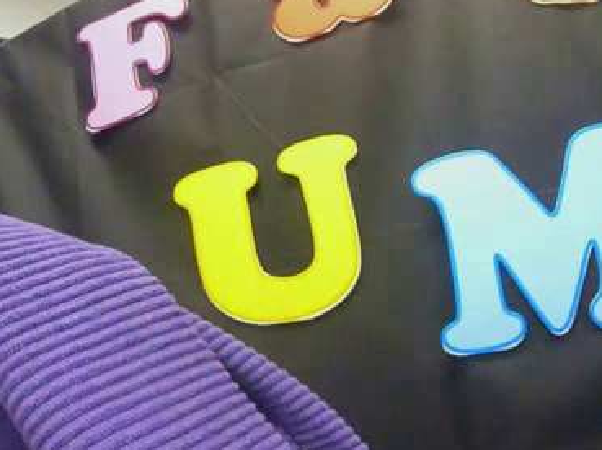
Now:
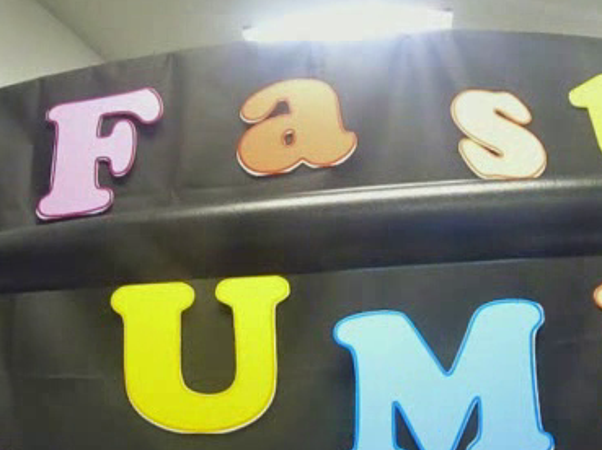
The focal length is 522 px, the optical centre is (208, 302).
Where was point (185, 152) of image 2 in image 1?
[219, 37]
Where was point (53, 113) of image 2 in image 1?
[83, 34]
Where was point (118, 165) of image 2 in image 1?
[155, 64]
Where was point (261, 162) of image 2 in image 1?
[299, 27]
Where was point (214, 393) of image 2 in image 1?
[295, 275]
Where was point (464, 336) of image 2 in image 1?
[563, 170]
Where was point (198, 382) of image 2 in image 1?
[276, 265]
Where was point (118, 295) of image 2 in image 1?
[179, 188]
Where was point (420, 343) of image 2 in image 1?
[513, 183]
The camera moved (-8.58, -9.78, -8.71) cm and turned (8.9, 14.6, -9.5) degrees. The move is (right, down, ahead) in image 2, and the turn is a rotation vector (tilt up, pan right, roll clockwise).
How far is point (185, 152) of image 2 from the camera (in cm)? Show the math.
Same point in image 1: (219, 37)
Lens distortion: too large to triangulate
Depth by eye ≈ 110.7 cm
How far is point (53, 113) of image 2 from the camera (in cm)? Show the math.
Same point in image 1: (83, 34)
Lens distortion: too large to triangulate
Depth by eye ≈ 121.1 cm
